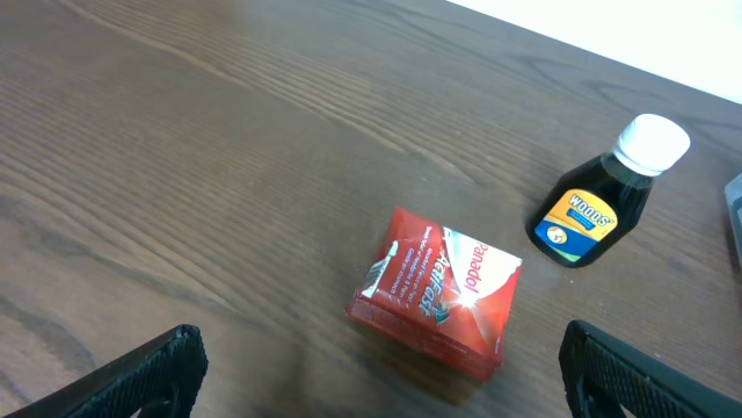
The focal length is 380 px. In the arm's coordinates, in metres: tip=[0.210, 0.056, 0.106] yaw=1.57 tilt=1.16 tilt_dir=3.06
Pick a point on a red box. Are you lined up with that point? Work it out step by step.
Red box: at (434, 296)
Where the gripper would land, going straight down: below the picture
Error right in the picture: about 0.048 m
Error up in the picture: about 0.059 m
Picture right, in the arm's axes = (cos(yaw), sin(yaw)) = (cos(1.57), sin(1.57)) = (0.001, 1.000)
Picture up, in the arm's axes = (-sin(yaw), cos(yaw)) = (-1.000, 0.001)
Move = error right * picture right + error up * picture up = 0.048 * (0.001, 1.000) + 0.059 * (-1.000, 0.001) = (-0.059, 0.048) m
Target = tip + move = (0.210, 0.056) + (-0.059, 0.048) = (0.151, 0.104) m
Distance to move = sqrt((-0.059)^2 + 0.048^2) = 0.076 m
Lined up (within 0.02 m)? 0.076 >= 0.02, so no
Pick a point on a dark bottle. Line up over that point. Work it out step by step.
Dark bottle: at (588, 214)
Where the gripper would land, going straight down: below the picture
Error right in the picture: about 0.148 m
Error up in the picture: about 0.113 m
Picture right, in the arm's axes = (cos(yaw), sin(yaw)) = (cos(1.57), sin(1.57)) = (0.001, 1.000)
Picture up, in the arm's axes = (-sin(yaw), cos(yaw)) = (-1.000, 0.001)
Move = error right * picture right + error up * picture up = 0.148 * (0.001, 1.000) + 0.113 * (-1.000, 0.001) = (-0.113, 0.148) m
Target = tip + move = (0.210, 0.056) + (-0.113, 0.148) = (0.097, 0.204) m
Distance to move = sqrt((-0.113)^2 + 0.148^2) = 0.186 m
Already lined up (within 0.02 m)? 0.186 >= 0.02, so no
